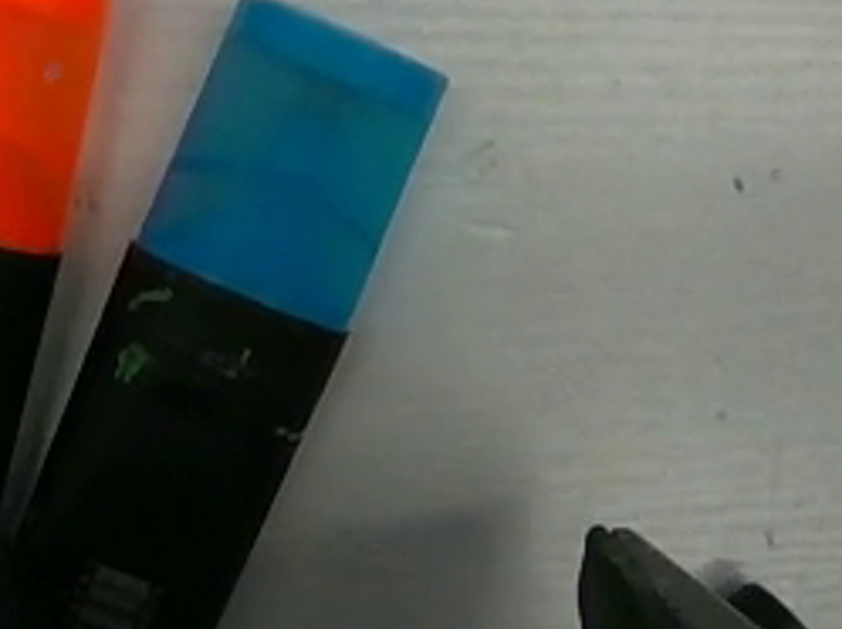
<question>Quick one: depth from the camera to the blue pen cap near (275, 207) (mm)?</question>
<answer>148 mm.</answer>
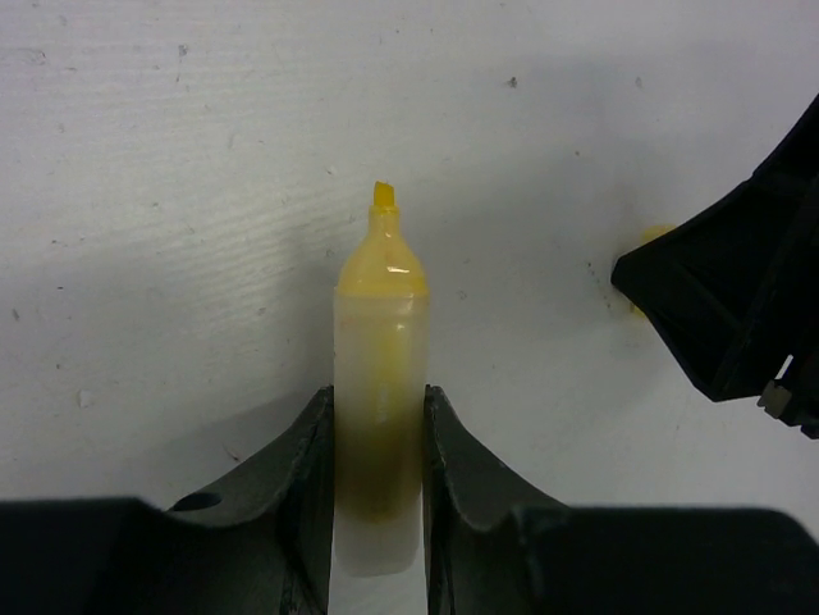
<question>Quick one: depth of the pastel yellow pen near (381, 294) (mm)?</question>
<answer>122 mm.</answer>
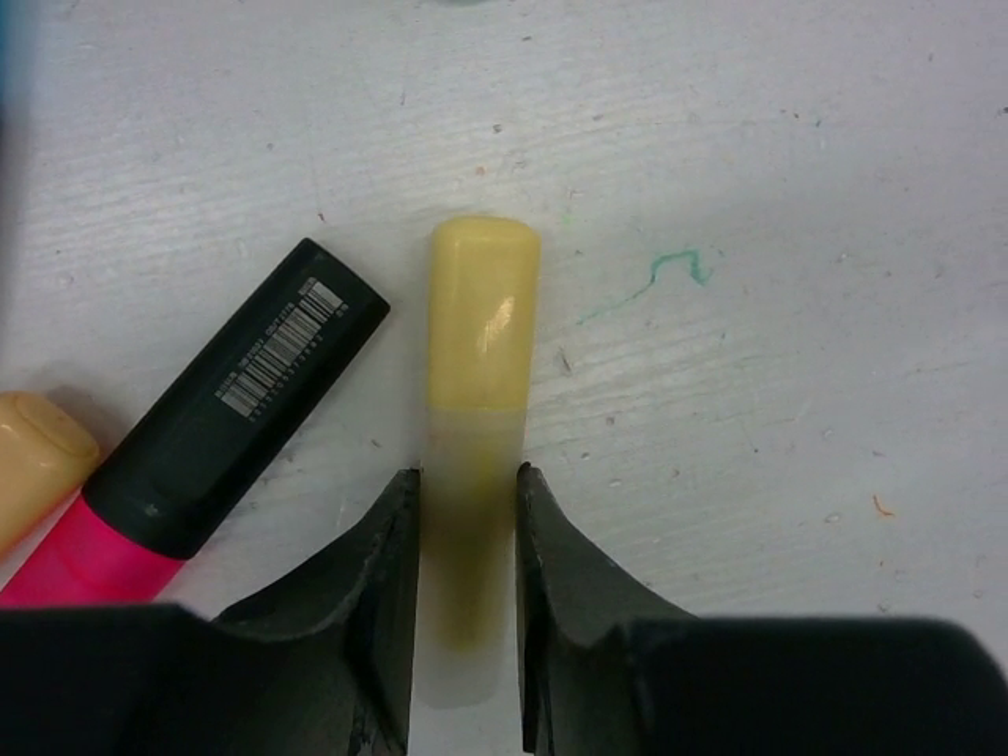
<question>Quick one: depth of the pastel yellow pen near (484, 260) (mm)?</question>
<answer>127 mm.</answer>
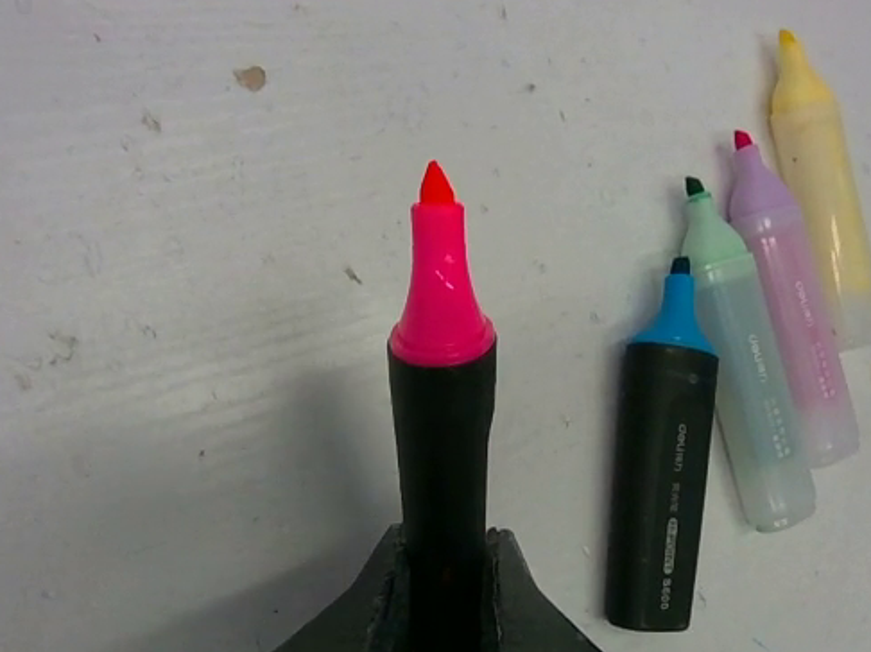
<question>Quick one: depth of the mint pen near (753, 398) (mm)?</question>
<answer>194 mm.</answer>
